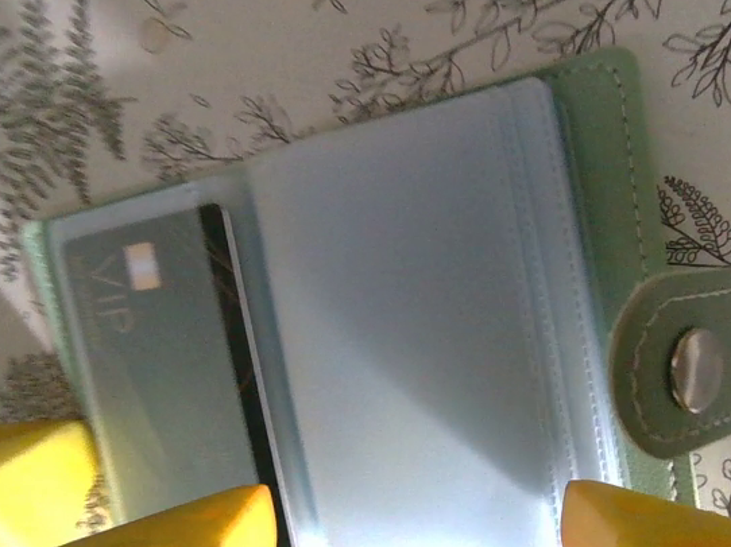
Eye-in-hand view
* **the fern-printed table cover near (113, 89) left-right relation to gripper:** Left.
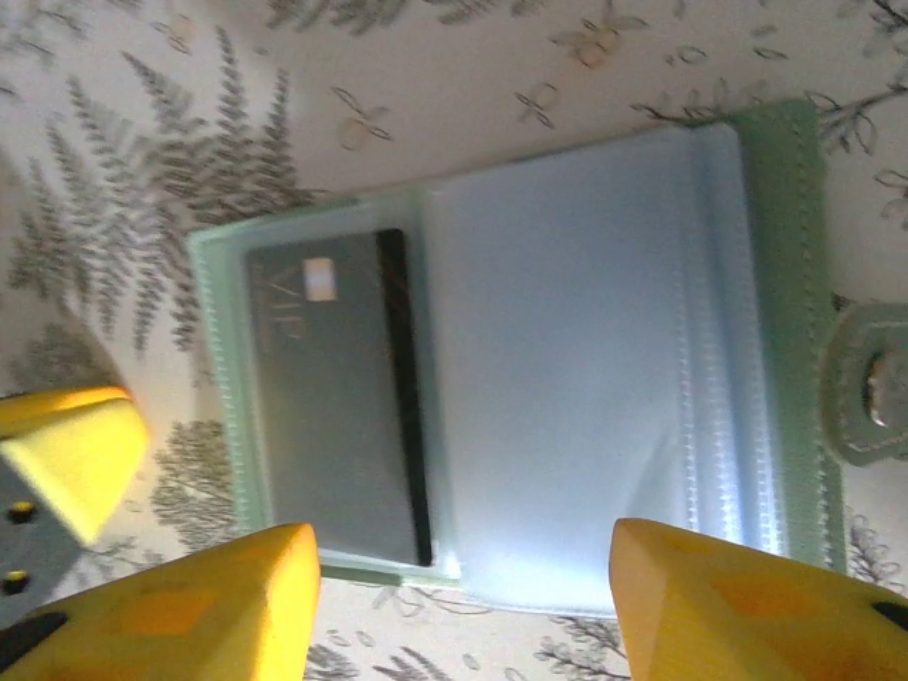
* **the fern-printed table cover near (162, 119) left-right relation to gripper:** Left.
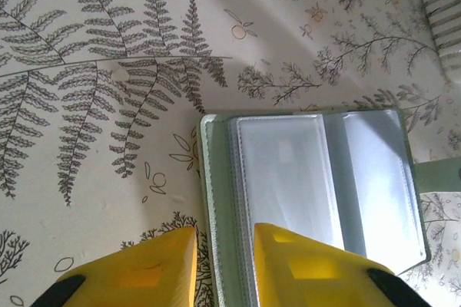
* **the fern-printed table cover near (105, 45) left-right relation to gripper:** Left.
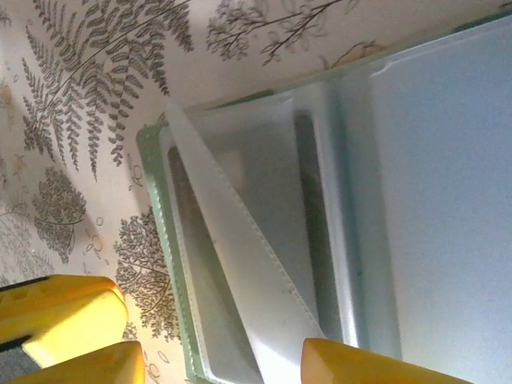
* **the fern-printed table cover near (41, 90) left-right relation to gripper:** Left.
